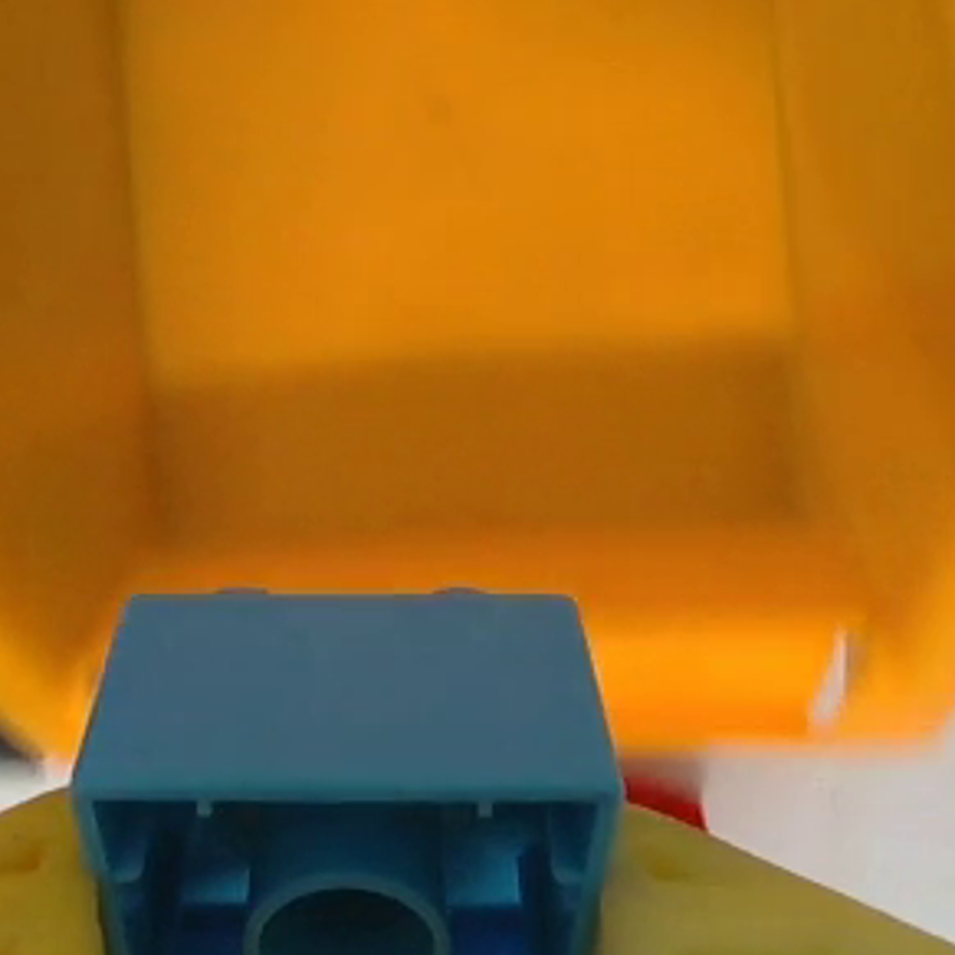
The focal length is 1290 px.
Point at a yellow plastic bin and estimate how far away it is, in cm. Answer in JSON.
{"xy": [424, 106], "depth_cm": 19.4}
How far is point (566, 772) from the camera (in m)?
0.070
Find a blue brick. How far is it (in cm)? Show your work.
Pixel: (346, 802)
Edges: (103, 894), (595, 894)
Apparent size = 595 - 103 = 492 px
Actual size ≈ 2.8 cm
Distance from the camera = focal length * actual size / apparent size = 1290 * 2.8 / 492 = 7.3 cm
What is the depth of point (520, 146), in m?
0.192
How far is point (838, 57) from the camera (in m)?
0.154
